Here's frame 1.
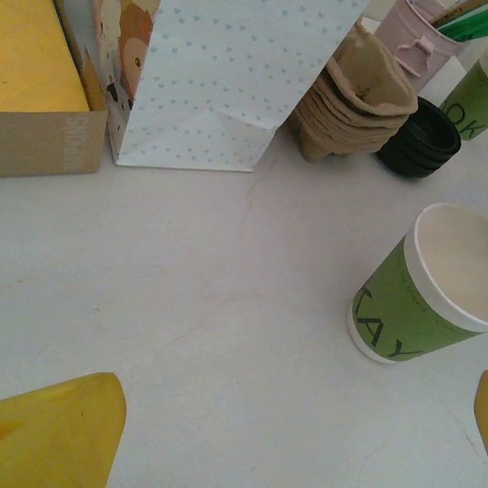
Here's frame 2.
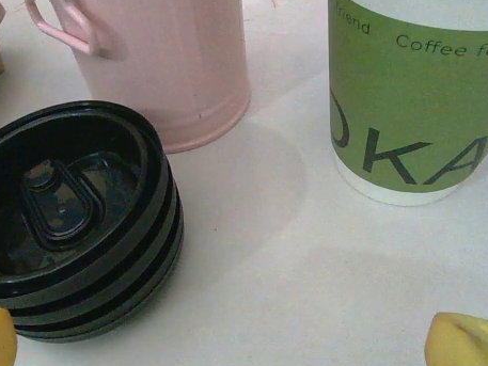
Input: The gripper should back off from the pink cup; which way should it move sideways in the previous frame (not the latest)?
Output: left
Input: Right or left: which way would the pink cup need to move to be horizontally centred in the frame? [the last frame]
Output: right
